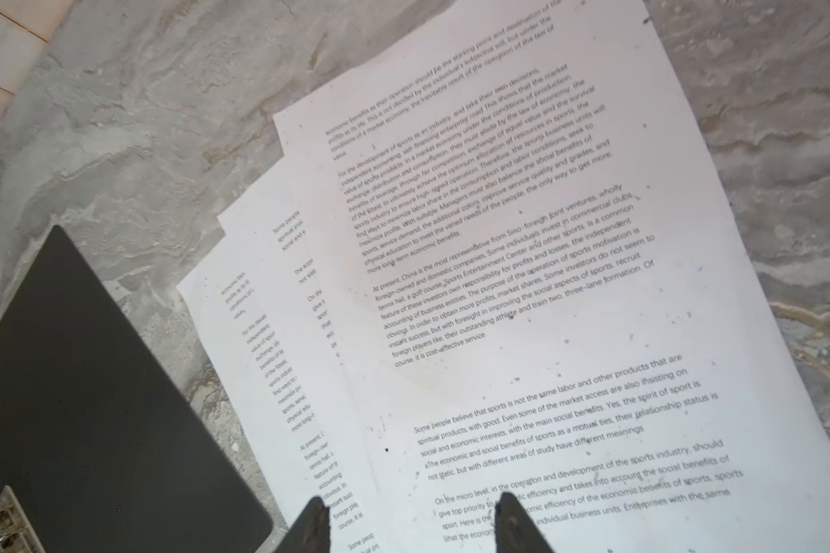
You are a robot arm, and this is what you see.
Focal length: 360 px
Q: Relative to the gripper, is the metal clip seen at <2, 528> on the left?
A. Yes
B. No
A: A
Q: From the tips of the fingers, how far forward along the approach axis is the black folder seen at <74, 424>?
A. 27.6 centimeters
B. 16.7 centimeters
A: B
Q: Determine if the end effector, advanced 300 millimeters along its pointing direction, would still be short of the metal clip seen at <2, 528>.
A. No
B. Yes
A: A
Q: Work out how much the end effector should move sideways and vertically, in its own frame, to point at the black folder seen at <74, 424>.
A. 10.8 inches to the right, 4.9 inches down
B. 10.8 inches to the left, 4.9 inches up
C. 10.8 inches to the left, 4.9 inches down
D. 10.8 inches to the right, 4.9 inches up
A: C
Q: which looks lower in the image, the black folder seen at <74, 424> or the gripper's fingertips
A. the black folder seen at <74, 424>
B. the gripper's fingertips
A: B
